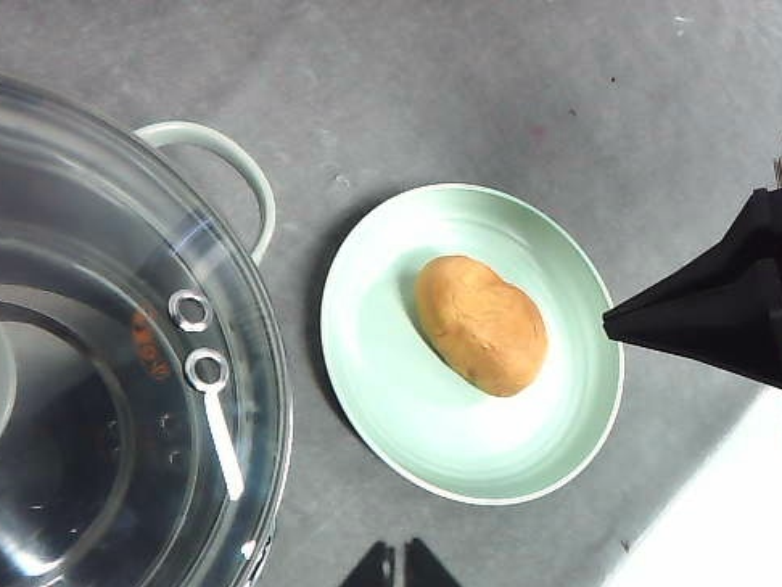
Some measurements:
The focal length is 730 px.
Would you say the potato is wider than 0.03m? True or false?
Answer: true
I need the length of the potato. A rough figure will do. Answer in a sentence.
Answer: I make the potato about 0.09m.
